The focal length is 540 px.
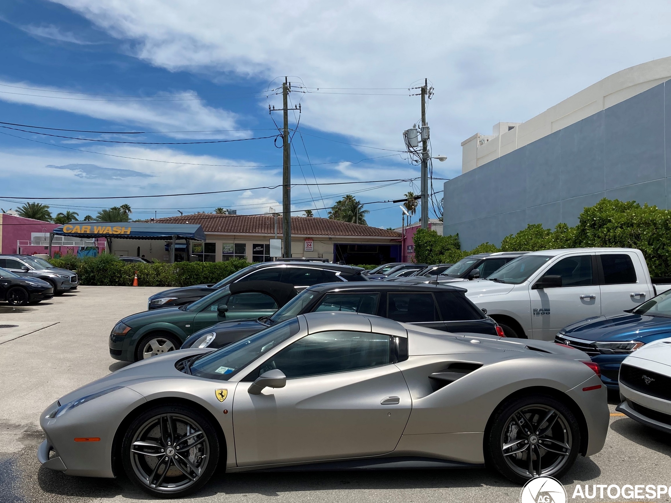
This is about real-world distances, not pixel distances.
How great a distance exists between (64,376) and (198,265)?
22493 mm

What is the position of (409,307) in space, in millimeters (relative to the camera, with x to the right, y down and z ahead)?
(864, 662, 6358)

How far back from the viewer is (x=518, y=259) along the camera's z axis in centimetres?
1028

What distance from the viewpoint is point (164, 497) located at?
12.8ft

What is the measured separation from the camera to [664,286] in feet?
30.9

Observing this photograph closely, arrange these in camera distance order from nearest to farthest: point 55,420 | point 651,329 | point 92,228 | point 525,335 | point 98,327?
point 55,420
point 651,329
point 525,335
point 98,327
point 92,228

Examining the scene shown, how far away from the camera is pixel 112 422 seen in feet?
12.8

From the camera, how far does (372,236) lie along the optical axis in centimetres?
4308

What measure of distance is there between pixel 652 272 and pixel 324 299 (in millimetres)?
9740

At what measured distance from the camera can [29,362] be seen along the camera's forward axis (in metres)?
8.92

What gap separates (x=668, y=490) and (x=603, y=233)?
430 inches

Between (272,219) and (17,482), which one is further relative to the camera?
(272,219)

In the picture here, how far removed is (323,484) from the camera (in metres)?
4.24

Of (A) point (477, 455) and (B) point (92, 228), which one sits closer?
(A) point (477, 455)

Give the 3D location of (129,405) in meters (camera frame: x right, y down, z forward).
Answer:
(-1.50, 1.12, 3.91)

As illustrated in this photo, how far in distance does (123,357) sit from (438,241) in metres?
23.8

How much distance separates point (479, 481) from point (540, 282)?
209 inches

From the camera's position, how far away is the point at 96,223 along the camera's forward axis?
118ft

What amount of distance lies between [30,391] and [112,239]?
37122 mm

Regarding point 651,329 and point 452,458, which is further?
point 651,329

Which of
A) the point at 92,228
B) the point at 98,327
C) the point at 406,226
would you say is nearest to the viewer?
the point at 98,327

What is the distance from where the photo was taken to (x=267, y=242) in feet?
139

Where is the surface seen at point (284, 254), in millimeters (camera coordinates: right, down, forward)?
(-2564, 148, 27039)
